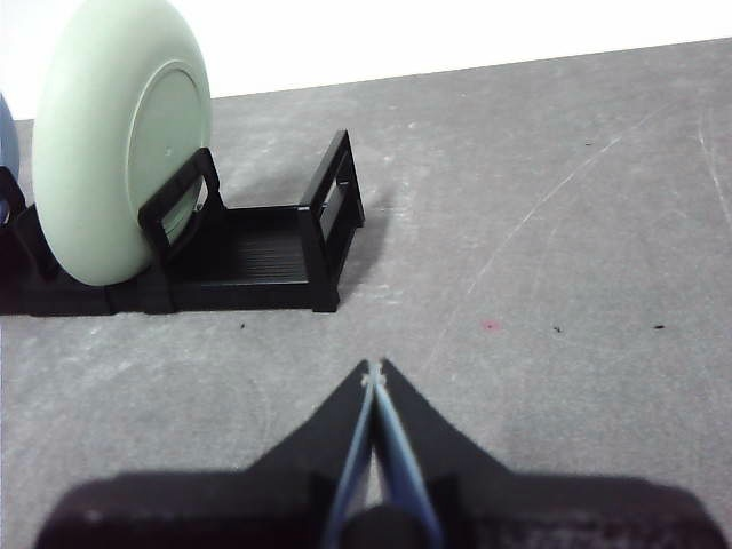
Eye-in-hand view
(1) Need depth of pixel column 143, row 195 from the camera.
Solution: 33.2 centimetres
(2) How far is pixel column 275, row 402 from where the picture was taken?
Solution: 28.6 centimetres
(3) camera to pixel column 399, row 461 distance pls
Solution: 9.1 centimetres
(4) If I'm looking through this camera, how far away is pixel column 137, row 288?
Solution: 36.0 centimetres
(5) Is pixel column 578, row 196 in excess of 20 centimetres from the lens? (Y/N)
Solution: Y
(6) Pixel column 39, row 360 is how far from the camera?
Solution: 34.6 centimetres
(7) What is the depth value of pixel column 352, row 223?
Solution: 41.5 centimetres
